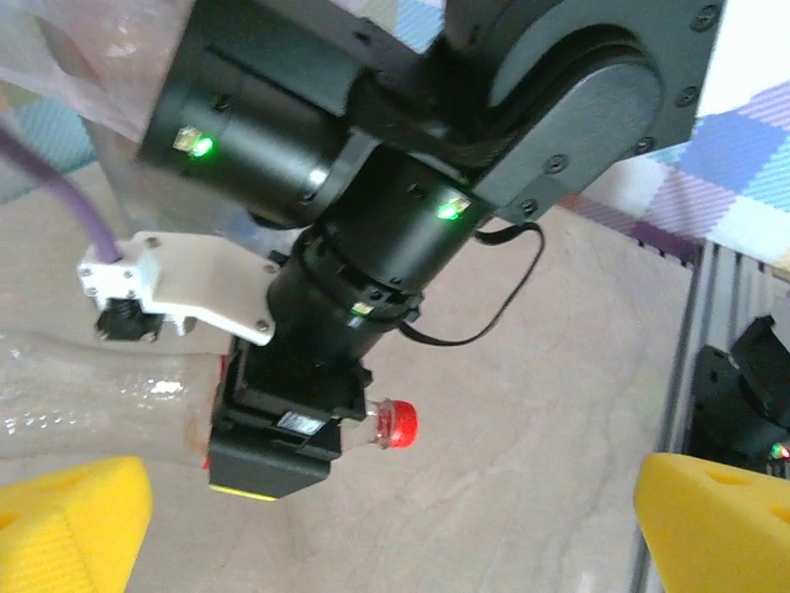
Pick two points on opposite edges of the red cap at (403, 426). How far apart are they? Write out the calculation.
True span ≈ 2.9 cm
Edges: (403, 447), (405, 401)
Span in the image = √((405 − 403)² + (447 − 401)²) = 46 px
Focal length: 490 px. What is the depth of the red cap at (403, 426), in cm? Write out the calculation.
Distance from the camera = focal length × true span / span in the image = 490 × 2.9 / 46 = 30.9 cm
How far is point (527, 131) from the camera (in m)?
0.14
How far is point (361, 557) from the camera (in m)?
0.35
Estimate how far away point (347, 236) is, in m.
0.18
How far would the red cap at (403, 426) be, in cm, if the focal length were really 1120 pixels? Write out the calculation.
Distance from the camera = focal length × true span / span in the image = 1120 × 2.9 / 46 = 70.6 cm
